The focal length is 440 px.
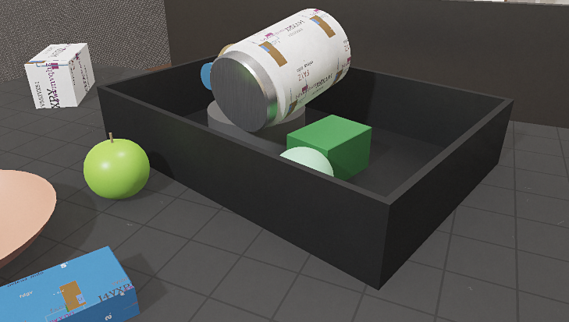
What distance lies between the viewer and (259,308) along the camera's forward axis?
0.313m

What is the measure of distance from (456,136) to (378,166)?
103mm

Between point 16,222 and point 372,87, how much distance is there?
0.421m

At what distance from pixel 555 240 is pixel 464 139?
11.3 cm

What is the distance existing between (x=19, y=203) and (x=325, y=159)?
0.286 m

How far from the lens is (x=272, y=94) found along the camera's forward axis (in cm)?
41.0

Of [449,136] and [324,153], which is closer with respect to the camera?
[324,153]

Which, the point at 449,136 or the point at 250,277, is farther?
the point at 449,136

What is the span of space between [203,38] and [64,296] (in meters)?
0.946

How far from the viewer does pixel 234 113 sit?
0.451m

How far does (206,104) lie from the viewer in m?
0.644

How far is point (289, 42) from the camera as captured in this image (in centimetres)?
43.0

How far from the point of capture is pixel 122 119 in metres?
0.497

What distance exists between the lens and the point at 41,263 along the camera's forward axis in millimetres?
352

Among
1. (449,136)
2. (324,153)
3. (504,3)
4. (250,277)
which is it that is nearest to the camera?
(250,277)

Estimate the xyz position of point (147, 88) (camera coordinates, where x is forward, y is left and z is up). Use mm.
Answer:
(558, 175, 92)

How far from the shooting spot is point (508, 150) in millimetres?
532

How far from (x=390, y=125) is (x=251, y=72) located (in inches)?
9.35

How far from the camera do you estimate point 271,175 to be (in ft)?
1.189

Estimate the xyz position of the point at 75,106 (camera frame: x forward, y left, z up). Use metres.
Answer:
(0.660, 0.317, 0.083)

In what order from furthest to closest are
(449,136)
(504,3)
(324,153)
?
1. (504,3)
2. (449,136)
3. (324,153)

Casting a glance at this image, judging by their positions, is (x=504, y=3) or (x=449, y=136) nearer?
(x=449, y=136)

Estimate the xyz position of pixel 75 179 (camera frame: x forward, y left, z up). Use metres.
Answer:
(0.469, 0.225, -0.020)
